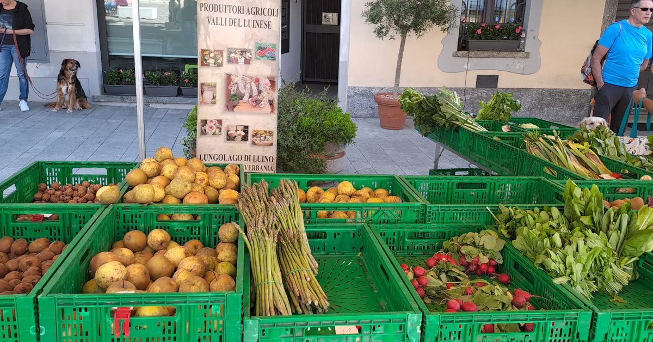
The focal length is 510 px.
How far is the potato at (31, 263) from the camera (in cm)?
247.7
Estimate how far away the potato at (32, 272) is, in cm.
237.1
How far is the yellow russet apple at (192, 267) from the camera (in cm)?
240.0
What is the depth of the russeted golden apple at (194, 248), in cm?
276.0
